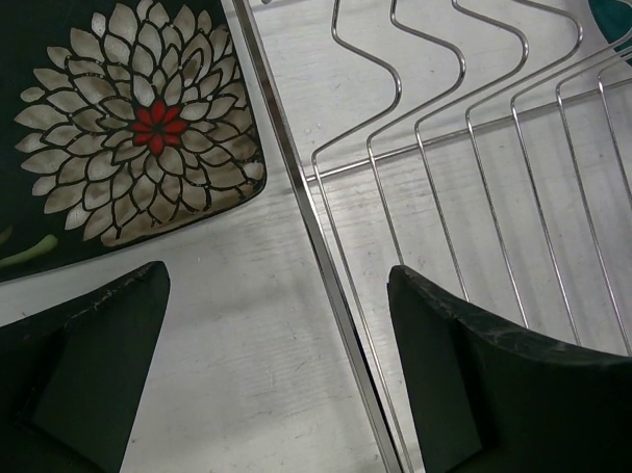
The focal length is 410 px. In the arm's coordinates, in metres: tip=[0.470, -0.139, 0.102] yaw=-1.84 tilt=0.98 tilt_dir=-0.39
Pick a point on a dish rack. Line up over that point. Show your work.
Dish rack: at (461, 153)
Where the gripper would land: (257, 269)
Error right in the image ≈ 0.128 m
Error up in the image ≈ 0.073 m
Image right, in the arm's axes = (cos(yaw), sin(yaw)) = (cos(-1.84), sin(-1.84)) = (-0.266, -0.964)
Image up, in the arm's axes = (-sin(yaw), cos(yaw)) = (0.964, -0.266)
Move = error right × image right + error up × image up = 0.128 × (-0.266, -0.964) + 0.073 × (0.964, -0.266) = (0.036, -0.143) m
Goal = tip + move = (0.470, -0.139) + (0.036, -0.143) = (0.506, -0.282) m
Length of the move = √(0.036² + (-0.143)²) = 0.147 m
Lined up already (within 0.02 m)? 0.147 ≥ 0.02, so no
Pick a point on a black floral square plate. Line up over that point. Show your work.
Black floral square plate: at (112, 137)
Where the gripper would land: (257, 269)
Error right in the image ≈ -0.080 m
Error up in the image ≈ 0.070 m
Image right, in the arm's axes = (cos(yaw), sin(yaw)) = (cos(-1.84), sin(-1.84)) = (-0.266, -0.964)
Image up, in the arm's axes = (-sin(yaw), cos(yaw)) = (0.964, -0.266)
Move = error right × image right + error up × image up = -0.080 × (-0.266, -0.964) + 0.070 × (0.964, -0.266) = (0.089, 0.058) m
Goal = tip + move = (0.470, -0.139) + (0.089, 0.058) = (0.559, -0.081) m
Length of the move = √(0.089² + 0.058²) = 0.106 m
Lined up already (within 0.02 m)? 0.106 ≥ 0.02, so no
